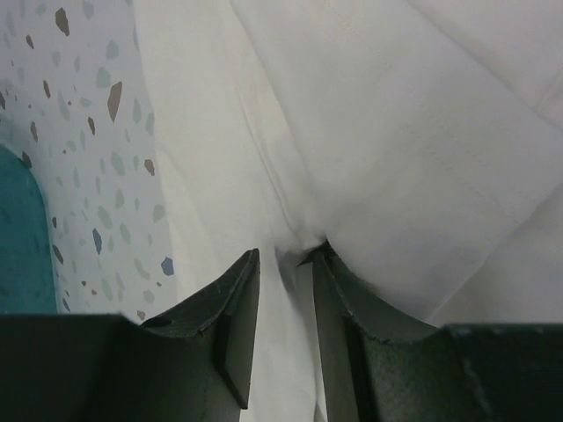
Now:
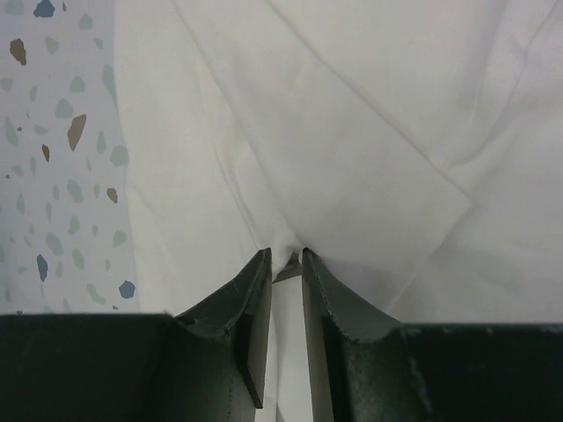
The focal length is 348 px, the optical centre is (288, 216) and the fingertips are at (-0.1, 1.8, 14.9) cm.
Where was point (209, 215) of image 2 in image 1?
[241, 185]
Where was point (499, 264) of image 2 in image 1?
out of view
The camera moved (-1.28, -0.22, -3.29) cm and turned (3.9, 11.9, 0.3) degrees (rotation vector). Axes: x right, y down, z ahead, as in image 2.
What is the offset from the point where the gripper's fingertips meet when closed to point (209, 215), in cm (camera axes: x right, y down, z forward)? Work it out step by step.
Match in image 1: (241, 185)
Lens distortion: small
With the camera's turn undone = (241, 185) rotated by (-3.9, -11.9, -0.3) degrees = (164, 208)
Disparity in x = 164 - 209 = -45 px
Pixels from centre = 164 - 288 = -124 px
Depth = (focal length · move right - pixels from centre · move ahead) / disparity = (348 · (-1.28) - (-124) · (-3.29)) / (-45) = (-445.44 - 407.96) / (-45) = -853.4 / (-45) = 19.0 cm
Right of the camera = (x - centre x) · depth / focal length = (209 - 288) · 19.0 / 348 = -4.3 cm
Down from the camera = (y - centre y) · depth / focal length = (215 - 216) · 19.0 / 348 = -0.1 cm
Offset = (right, down, depth) - fingertips = (-4.3, -0.1, 19.0) - (-0.1, 1.8, 14.9) = (-4.2, -1.9, 4.1) cm
Is that point where the fingertips would close? no
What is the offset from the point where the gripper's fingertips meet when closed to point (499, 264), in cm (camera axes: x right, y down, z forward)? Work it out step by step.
Match in image 1: out of view, so can't triangulate
Estimated depth ≈ 14.5 cm
Right of the camera = (x - centre x) · depth / focal length = (499 - 288) · 14.5 / 348 = 8.8 cm
Down from the camera = (y - centre y) · depth / focal length = (264 - 216) · 14.5 / 348 = 2.0 cm
Offset = (right, down, depth) - fingertips = (8.8, 2.0, 14.5) - (-0.1, 1.8, 14.9) = (8.9, 0.2, -0.4) cm
Is that point where the fingertips would close? no
